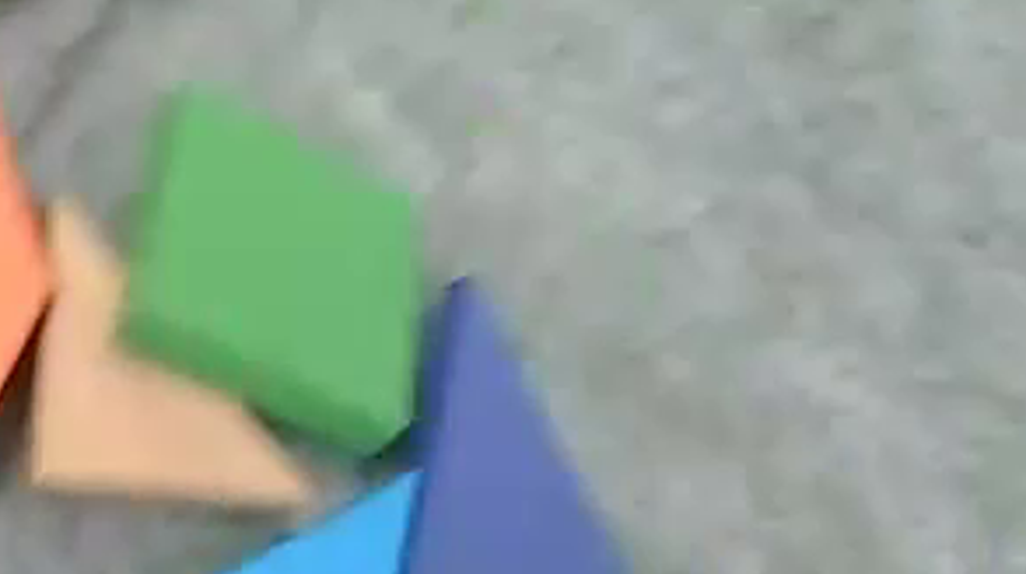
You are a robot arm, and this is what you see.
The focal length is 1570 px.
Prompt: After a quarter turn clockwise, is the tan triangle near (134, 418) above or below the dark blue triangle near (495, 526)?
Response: above

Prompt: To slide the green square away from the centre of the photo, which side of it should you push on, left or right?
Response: right

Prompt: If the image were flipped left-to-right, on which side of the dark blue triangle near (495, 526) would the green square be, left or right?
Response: right

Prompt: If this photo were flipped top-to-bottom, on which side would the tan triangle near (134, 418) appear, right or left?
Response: left

